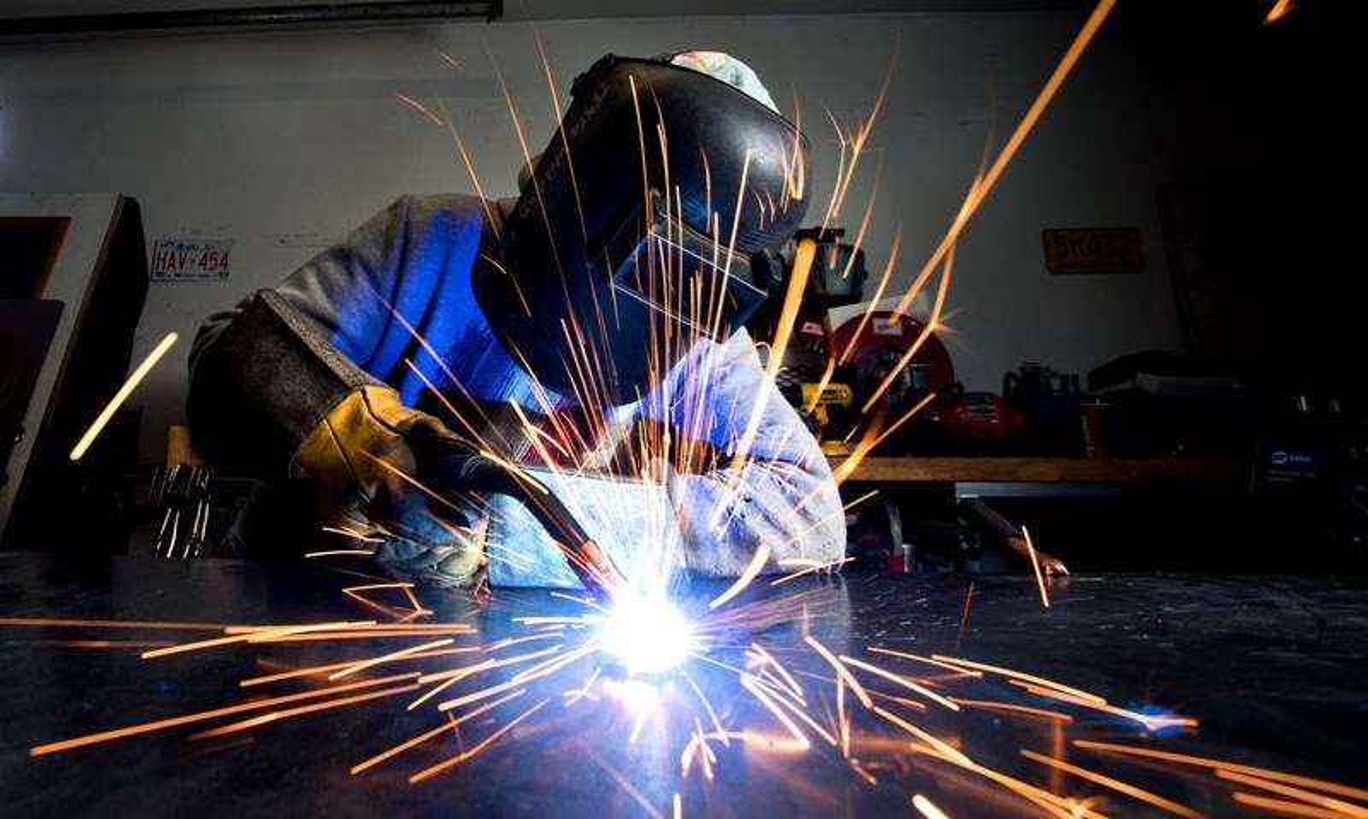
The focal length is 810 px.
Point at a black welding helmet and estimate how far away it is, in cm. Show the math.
Pixel: (643, 226)
Edges: (537, 380), (753, 76)
Span in the image = √((753 - 537)² + (380 - 76)²) = 373 px
True span ≈ 33.2 cm
Depth = focal length × true span / span in the image = 810 × 33.2 / 373 = 72.1 cm
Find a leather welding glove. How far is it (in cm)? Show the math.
Pixel: (394, 486)
Edges: (330, 411), (474, 580)
Span in the image = √((474 - 330)² + (580 - 411)²) = 222 px
True span ≈ 20.5 cm
Depth = focal length × true span / span in the image = 810 × 20.5 / 222 = 74.8 cm
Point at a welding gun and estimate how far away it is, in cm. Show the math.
Pixel: (530, 496)
Edges: (426, 447), (621, 577)
Span in the image = √((621 - 426)² + (577 - 447)²) = 234 px
True span ≈ 18.3 cm
Depth = focal length × true span / span in the image = 810 × 18.3 / 234 = 63.3 cm
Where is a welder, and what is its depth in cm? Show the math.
Pixel: (541, 344)
Edges: (218, 467), (802, 216)
Span in the image = √((802 - 218)² + (467 - 216)²) = 636 px
True span ≈ 63.5 cm
Depth = focal length × true span / span in the image = 810 × 63.5 / 636 = 80.9 cm
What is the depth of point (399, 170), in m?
2.384
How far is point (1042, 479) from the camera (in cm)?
165.1
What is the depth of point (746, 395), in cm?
127.8
